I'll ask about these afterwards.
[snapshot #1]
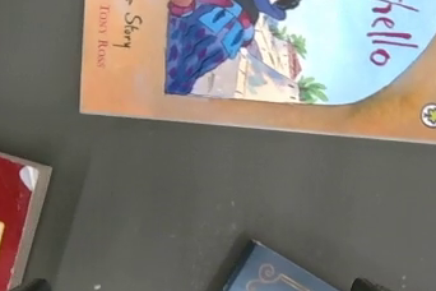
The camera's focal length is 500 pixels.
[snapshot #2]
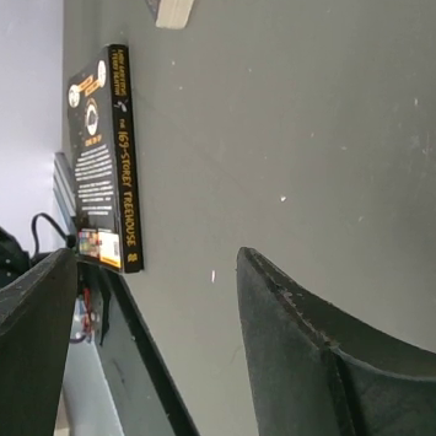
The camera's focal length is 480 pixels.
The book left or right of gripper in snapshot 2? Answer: Left
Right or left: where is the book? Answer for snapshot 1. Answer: Right
